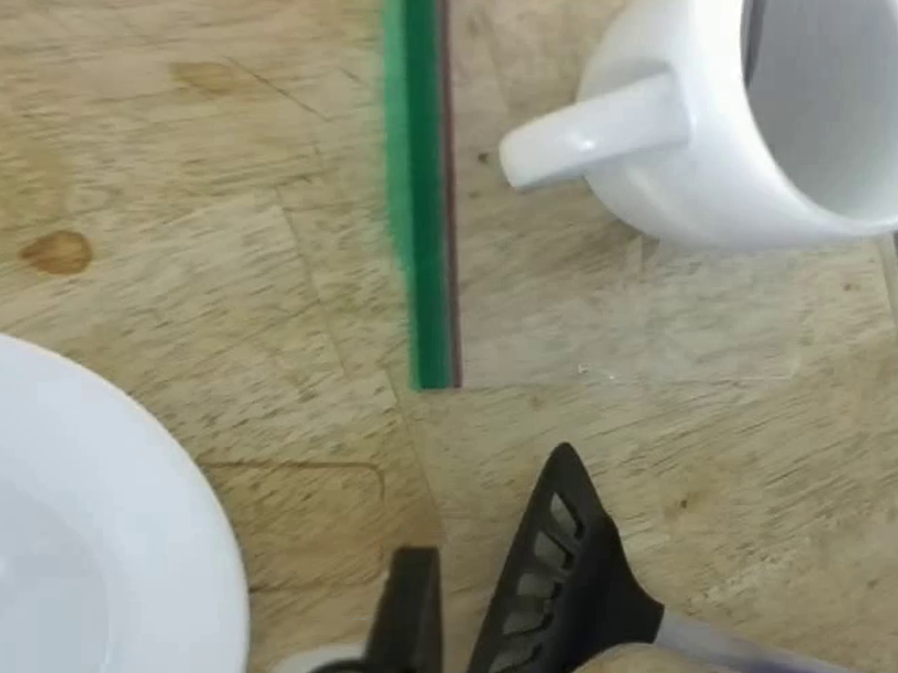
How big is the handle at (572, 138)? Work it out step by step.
Actual size ≈ 5.4 cm
Endpoints: (500, 161), (685, 104)
Size in the image = √((685 − 500)² + (161 − 104)²) = 194 px
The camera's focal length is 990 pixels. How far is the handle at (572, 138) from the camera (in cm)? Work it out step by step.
Depth = focal length × actual size ÷ size in the image = 990 × 5.4 ÷ 194 = 27.6 cm
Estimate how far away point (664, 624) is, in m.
0.376
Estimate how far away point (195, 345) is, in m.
0.292
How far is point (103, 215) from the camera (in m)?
0.278
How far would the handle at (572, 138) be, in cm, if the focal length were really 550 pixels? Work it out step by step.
Depth = focal length × actual size ÷ size in the image = 550 × 5.4 ÷ 194 = 15.3 cm
